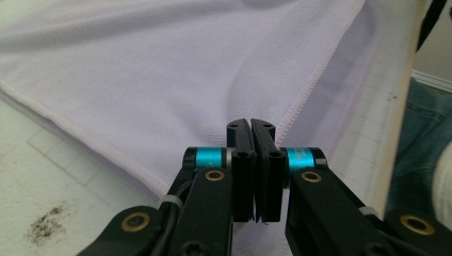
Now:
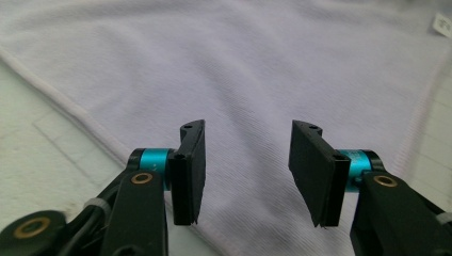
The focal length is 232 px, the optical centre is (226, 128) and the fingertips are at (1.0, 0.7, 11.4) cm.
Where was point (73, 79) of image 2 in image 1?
[63, 97]
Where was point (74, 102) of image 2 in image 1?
[63, 118]
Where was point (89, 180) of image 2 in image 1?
[76, 182]
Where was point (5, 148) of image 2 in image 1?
[6, 164]
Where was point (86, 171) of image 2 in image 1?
[74, 174]
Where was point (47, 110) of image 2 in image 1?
[38, 129]
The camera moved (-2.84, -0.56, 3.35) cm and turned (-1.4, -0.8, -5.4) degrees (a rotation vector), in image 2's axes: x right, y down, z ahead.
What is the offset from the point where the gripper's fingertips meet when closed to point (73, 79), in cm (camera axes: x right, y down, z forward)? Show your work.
Same point in image 1: (63, 97)
Lens distortion: small
Without the rotation = (63, 97) rotated by (1.4, 0.8, 5.4) degrees = (71, 77)
Parallax in x = 71 - 73 = -2 px, too small to triangulate
Estimated depth ≈ 17.6 cm
Right of the camera = (x - centre x) · depth / focal length = (73 - 226) · 17.6 / 232 = -11.6 cm
Down from the camera = (y - centre y) · depth / focal length = (79 - 128) · 17.6 / 232 = -3.7 cm
Offset = (right, down, depth) - fingertips = (-11.6, -3.7, 17.6) - (1.0, 0.7, 11.4) = (-12.6, -4.4, 6.2) cm
Would the fingertips close on that exact spot? no
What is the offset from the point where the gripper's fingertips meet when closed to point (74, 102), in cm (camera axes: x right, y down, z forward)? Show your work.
Same point in image 1: (63, 118)
Lens distortion: small
Without the rotation = (63, 118) rotated by (1.4, 0.8, 5.4) degrees = (69, 97)
Parallax in x = 69 - 74 = -5 px, too small to triangulate
Estimated depth ≈ 16.3 cm
Right of the camera = (x - centre x) · depth / focal length = (74 - 226) · 16.3 / 232 = -10.7 cm
Down from the camera = (y - centre y) · depth / focal length = (102 - 128) · 16.3 / 232 = -1.8 cm
Offset = (right, down, depth) - fingertips = (-10.7, -1.8, 16.3) - (1.0, 0.7, 11.4) = (-11.7, -2.5, 4.9) cm
Would the fingertips close on that exact spot? no
